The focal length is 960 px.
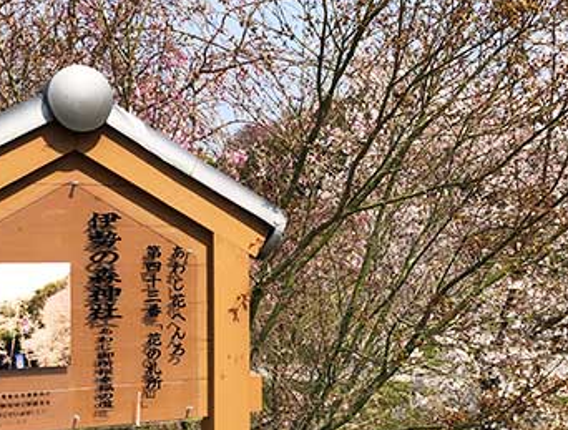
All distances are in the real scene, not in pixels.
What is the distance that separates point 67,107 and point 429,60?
63.3 inches

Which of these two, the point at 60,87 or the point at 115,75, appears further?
the point at 115,75

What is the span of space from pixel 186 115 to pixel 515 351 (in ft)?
8.00

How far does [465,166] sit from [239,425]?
185cm

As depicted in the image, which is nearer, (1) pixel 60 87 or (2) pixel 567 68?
(1) pixel 60 87

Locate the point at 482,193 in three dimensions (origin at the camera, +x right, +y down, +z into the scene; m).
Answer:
(1.07, -0.12, 5.17)

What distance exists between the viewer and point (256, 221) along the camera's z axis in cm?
355

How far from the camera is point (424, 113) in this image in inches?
167

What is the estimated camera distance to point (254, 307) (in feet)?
14.7

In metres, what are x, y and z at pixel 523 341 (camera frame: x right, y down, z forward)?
(1.54, 0.81, 6.06)

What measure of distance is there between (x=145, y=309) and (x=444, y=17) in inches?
71.7

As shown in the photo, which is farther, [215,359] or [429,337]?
[429,337]

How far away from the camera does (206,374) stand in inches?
137

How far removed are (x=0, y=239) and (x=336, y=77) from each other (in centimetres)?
161

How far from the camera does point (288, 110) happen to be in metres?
5.05

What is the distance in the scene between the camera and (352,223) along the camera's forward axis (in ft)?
17.4

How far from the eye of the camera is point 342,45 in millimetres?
4169

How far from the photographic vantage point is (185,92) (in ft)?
15.7

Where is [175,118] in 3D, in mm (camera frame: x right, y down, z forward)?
(-541, -478, 4855)

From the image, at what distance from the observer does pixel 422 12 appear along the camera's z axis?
13.9 feet

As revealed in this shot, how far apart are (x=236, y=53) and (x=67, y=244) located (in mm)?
1718
